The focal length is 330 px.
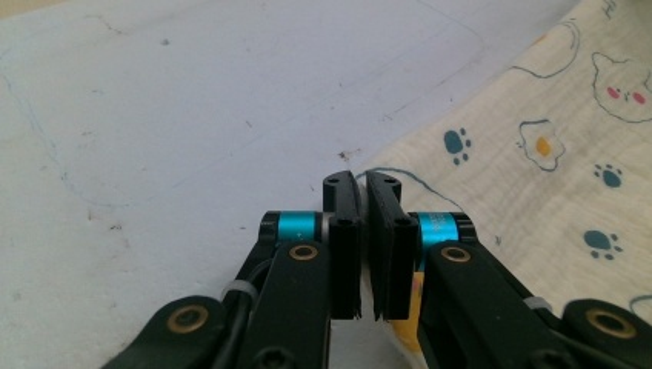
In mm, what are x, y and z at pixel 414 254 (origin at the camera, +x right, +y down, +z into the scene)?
(21, 17, 79)

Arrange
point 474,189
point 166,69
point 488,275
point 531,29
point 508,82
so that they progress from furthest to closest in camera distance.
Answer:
point 531,29 > point 166,69 > point 508,82 > point 474,189 > point 488,275

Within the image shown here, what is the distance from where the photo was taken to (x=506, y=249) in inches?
5.79

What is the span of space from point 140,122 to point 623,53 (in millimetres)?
306

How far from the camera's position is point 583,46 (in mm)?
203

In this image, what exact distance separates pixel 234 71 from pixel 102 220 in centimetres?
11.9

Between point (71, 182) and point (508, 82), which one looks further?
point (508, 82)

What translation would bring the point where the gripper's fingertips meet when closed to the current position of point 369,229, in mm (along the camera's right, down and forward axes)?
(3, 5, -19)

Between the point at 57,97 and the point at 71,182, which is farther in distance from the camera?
the point at 57,97

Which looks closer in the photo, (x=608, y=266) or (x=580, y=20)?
(x=608, y=266)

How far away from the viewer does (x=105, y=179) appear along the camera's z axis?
6.50 inches

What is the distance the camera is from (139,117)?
0.624 feet

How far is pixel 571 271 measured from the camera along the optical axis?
14.3 centimetres

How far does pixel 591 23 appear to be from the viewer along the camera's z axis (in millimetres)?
208

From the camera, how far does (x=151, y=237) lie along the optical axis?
0.149 metres

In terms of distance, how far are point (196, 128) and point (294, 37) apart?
0.106 metres

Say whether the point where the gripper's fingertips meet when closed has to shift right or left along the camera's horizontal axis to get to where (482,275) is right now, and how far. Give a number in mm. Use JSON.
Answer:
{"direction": "right", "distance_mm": 20}

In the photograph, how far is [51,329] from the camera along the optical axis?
0.126 meters

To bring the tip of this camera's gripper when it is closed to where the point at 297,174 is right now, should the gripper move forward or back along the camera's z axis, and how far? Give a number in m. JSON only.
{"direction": "forward", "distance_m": 0.060}

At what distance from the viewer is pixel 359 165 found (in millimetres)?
179

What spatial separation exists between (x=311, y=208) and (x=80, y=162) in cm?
12.2

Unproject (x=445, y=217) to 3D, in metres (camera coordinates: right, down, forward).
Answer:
(0.030, 0.008, 0.083)

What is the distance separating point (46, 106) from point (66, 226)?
3.48 inches

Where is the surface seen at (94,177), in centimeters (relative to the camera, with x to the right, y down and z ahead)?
(-11.6, -0.3, 16.6)

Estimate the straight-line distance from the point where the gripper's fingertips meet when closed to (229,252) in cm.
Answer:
6.6

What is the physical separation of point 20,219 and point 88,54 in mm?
125

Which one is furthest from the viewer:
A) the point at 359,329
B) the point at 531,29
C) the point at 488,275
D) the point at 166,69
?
the point at 531,29
